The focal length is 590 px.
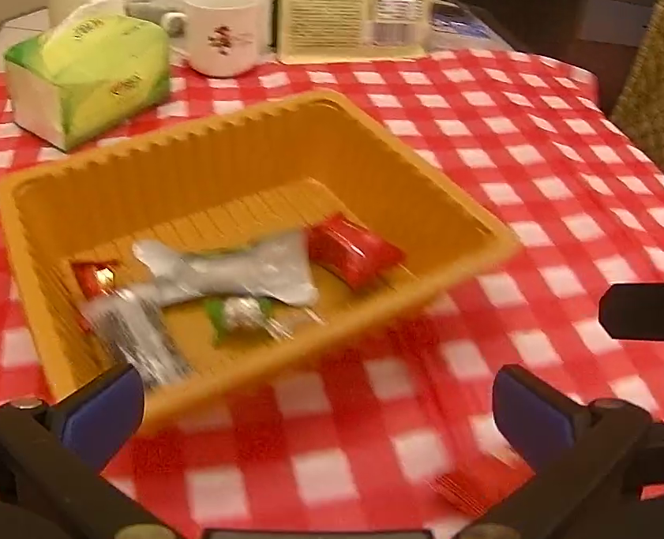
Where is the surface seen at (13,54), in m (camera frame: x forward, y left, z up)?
(0.457, 0.294, 0.194)

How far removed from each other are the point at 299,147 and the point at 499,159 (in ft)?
0.674

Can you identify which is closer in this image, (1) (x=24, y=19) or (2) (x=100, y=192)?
(2) (x=100, y=192)

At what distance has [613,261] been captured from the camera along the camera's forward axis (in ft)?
1.475

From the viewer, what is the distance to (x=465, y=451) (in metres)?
0.314

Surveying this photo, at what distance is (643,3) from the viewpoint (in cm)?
291.1

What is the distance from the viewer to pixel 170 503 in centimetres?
27.6

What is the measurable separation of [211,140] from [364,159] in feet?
0.376

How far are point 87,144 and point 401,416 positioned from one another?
1.208ft

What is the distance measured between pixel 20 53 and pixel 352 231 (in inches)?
13.66

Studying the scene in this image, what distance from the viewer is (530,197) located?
1.652 feet

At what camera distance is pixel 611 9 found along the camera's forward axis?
2916 millimetres

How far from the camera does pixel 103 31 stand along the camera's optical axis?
0.474 m

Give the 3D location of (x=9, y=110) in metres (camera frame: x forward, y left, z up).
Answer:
(0.531, 0.336, 0.161)

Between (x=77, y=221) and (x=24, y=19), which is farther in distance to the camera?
(x=24, y=19)

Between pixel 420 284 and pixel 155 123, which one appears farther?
pixel 155 123

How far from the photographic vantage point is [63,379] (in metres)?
0.248

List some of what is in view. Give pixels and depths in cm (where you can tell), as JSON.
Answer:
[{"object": "small red candy", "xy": [95, 278], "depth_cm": 35.2}, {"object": "red packet", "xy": [358, 250], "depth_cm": 38.1}, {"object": "silver pouch", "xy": [240, 270], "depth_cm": 36.7}, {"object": "white mug", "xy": [224, 33], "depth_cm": 56.7}, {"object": "dark clear packet", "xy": [141, 337]}, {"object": "orange plastic tray", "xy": [177, 140], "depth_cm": 40.2}]
